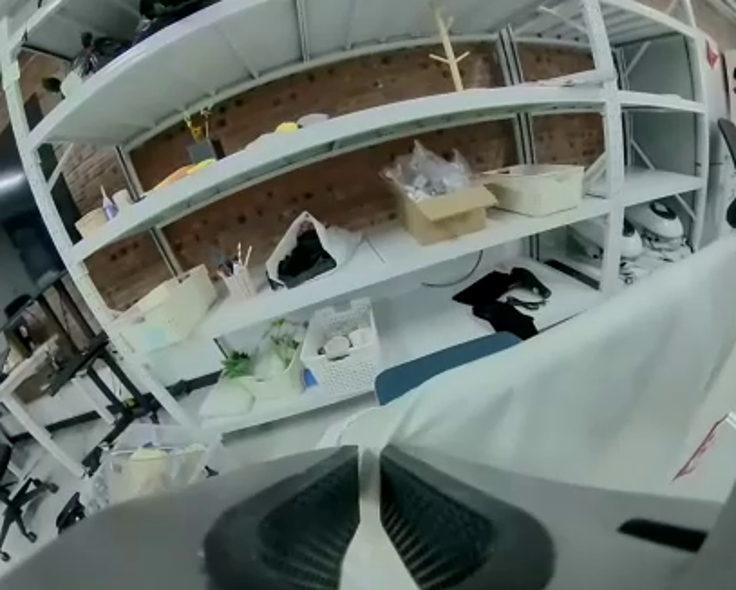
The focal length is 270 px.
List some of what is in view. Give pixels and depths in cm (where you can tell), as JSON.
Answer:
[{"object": "cloth", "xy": [501, 299], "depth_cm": 118.1}, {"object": "blue chair seat", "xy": [434, 368]}]

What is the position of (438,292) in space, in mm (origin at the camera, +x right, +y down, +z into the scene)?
(377, -17, 1433)

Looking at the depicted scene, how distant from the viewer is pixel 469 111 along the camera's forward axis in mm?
731

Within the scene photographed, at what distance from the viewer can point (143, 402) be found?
4.352ft

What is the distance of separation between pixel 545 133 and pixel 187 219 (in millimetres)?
2027

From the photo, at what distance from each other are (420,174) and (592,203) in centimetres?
66.3

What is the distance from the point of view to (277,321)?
122.8cm

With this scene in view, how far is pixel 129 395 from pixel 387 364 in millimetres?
1845

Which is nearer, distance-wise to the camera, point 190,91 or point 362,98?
point 190,91

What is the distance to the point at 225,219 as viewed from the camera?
127.4cm

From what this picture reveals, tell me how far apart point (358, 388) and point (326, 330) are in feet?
0.908

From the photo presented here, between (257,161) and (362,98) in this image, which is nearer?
(257,161)

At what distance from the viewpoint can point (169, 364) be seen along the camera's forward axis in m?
1.501

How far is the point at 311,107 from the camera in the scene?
45.00 inches

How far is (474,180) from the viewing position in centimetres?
85.5

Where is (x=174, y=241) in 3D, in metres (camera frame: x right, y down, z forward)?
(-1.011, -0.294, 1.257)

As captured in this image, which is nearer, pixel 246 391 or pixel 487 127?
pixel 246 391

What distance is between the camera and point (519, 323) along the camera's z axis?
3.333 feet
